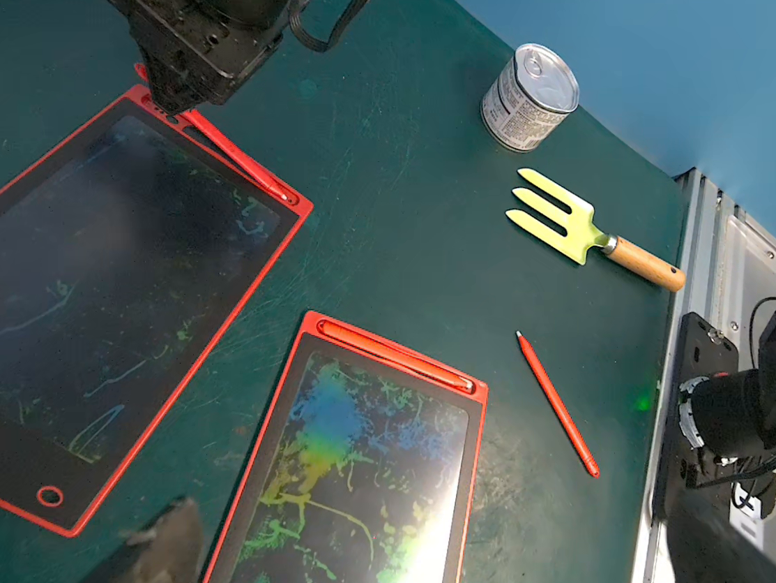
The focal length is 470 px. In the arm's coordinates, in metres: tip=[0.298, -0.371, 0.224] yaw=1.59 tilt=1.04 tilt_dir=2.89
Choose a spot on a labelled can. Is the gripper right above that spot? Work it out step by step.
Labelled can: pixel (529, 99)
Spot straight below the gripper: (282, 509)
Gap right in the picture: about 0.157 m
Gap up in the picture: about 0.294 m
Picture right, in the arm's axes = (cos(yaw), sin(yaw)) = (cos(1.59), sin(1.59)) = (-0.019, 1.000)
Picture up, in the arm's axes = (-sin(yaw), cos(yaw)) = (-1.000, -0.019)
Move = gap right * picture right + gap up * picture up = 0.157 * (-0.019, 1.000) + 0.294 * (-1.000, -0.019) = (-0.297, 0.151) m
Target = tip + move = (0.298, -0.371) + (-0.297, 0.151) = (0.001, -0.220) m
Distance to move = sqrt((-0.297)^2 + 0.151^2) = 0.333 m
Lined up (within 0.02 m)? 0.333 >= 0.02, so no
